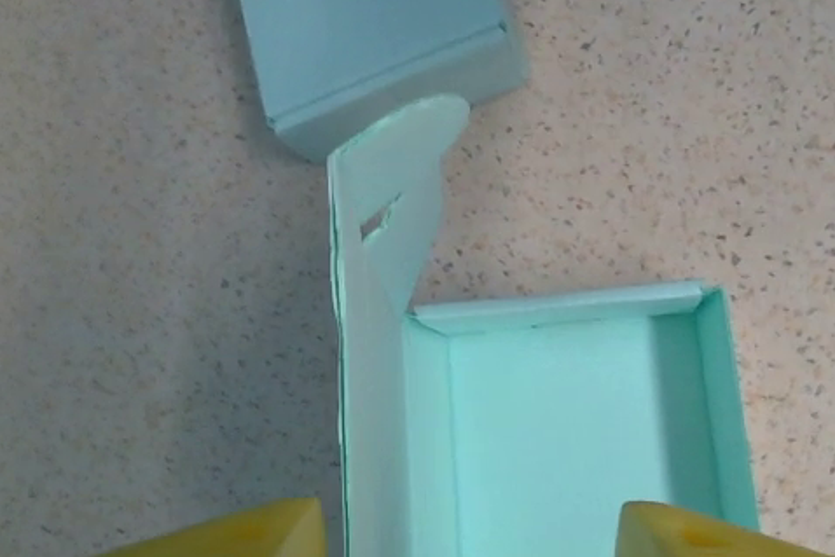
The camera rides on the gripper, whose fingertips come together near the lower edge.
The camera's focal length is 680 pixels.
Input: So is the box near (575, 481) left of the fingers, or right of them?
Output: right
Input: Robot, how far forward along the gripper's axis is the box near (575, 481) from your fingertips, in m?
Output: 0.129
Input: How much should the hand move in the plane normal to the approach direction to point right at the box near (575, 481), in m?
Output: 0.040 right; 0.109 down
